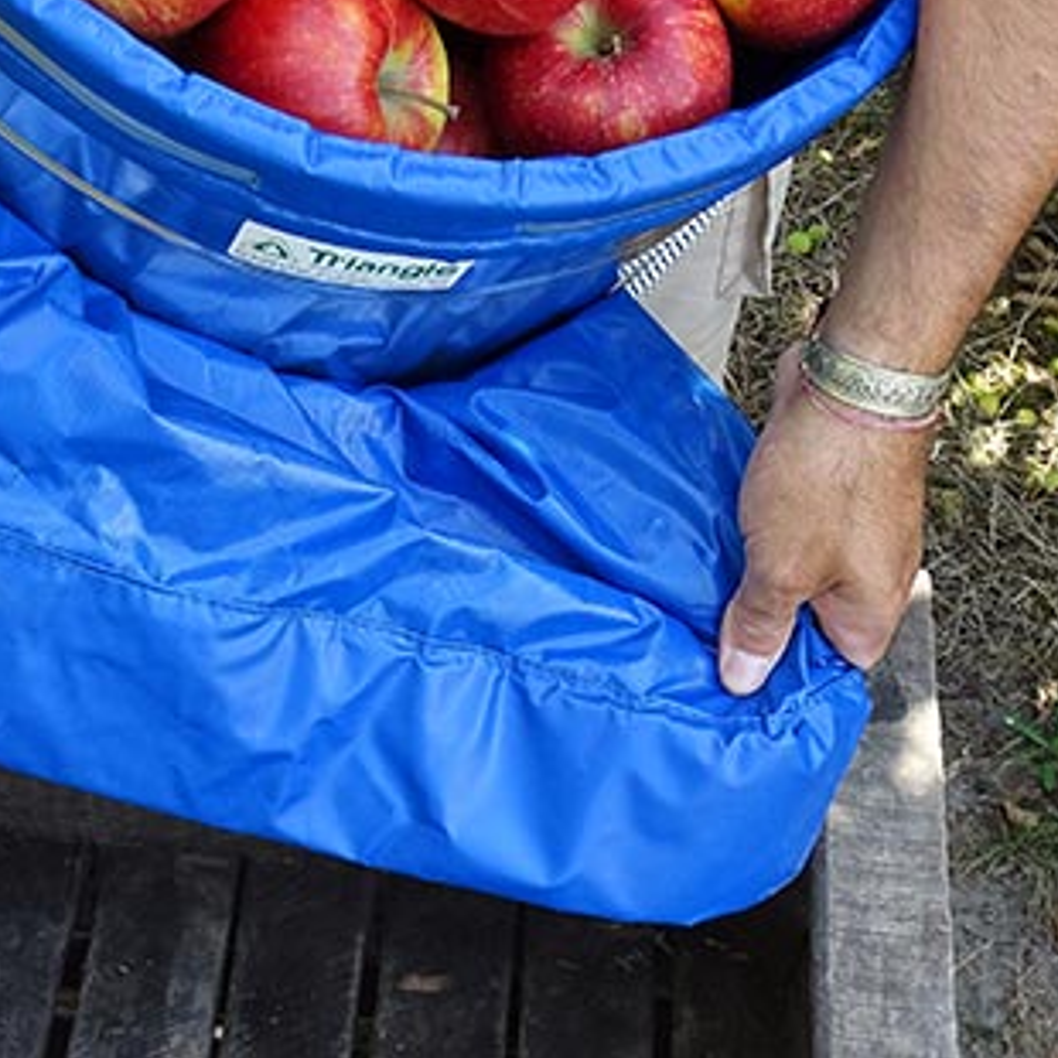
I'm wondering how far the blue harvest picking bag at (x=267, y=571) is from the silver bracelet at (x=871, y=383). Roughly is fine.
0.22 m

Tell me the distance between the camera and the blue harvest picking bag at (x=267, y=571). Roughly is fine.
1.14 m

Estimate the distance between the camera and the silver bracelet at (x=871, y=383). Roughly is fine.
1.19 m

